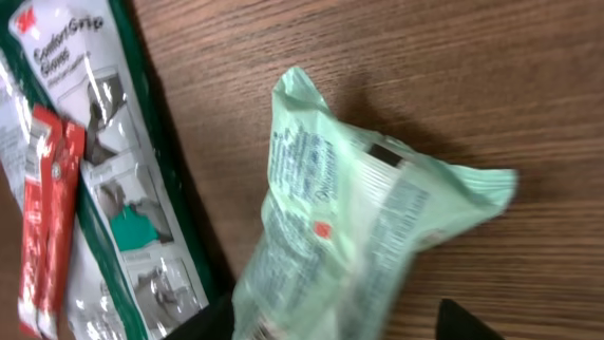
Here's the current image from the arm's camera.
Query: Tell me whether the jaws would still fall short of the pale green crinkly plastic packet once pushed 0.03 meters along their axis.
Result: no
Query: Sighting down the gripper, is the pale green crinkly plastic packet within 0.05 meters of that line?
Result: yes
